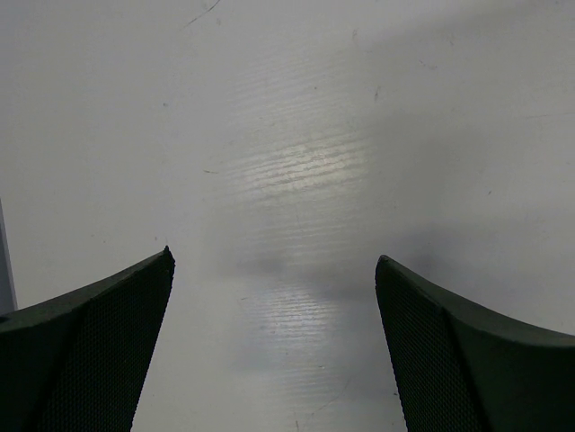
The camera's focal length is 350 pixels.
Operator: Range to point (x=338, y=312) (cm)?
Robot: About 21.9cm.
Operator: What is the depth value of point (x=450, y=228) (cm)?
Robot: About 20.5cm.
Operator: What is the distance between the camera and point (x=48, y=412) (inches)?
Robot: About 3.0in.
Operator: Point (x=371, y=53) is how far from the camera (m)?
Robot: About 0.212m.
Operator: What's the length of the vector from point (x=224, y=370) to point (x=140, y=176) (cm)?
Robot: About 14.5cm.
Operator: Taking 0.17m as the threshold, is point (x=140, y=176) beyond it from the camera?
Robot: Yes.
